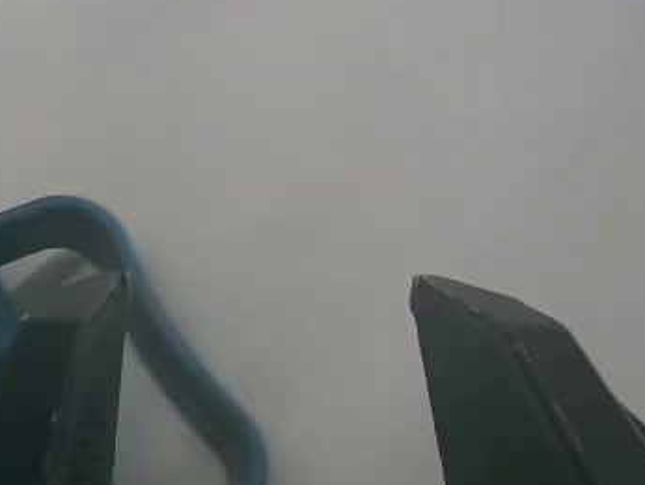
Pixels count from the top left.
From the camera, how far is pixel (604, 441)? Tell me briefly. That's 6.7 centimetres.
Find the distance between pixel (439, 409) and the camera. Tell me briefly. Depth: 9.6 centimetres.
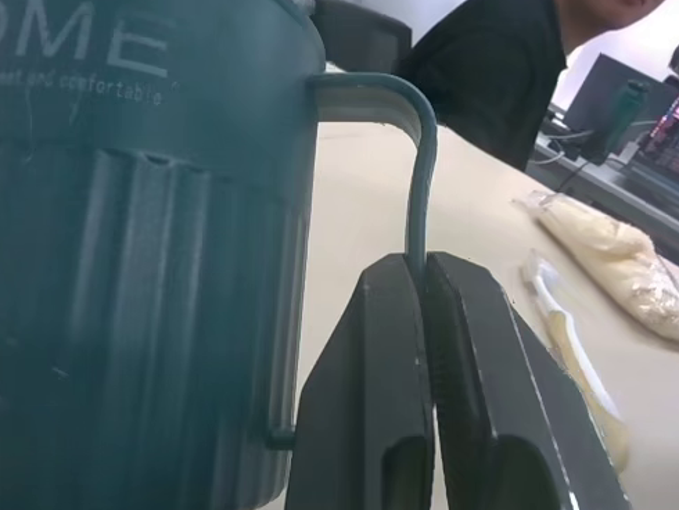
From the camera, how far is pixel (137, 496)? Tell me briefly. That's 7.9 centimetres.
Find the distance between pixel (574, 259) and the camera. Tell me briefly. Depth: 45.1 centimetres.
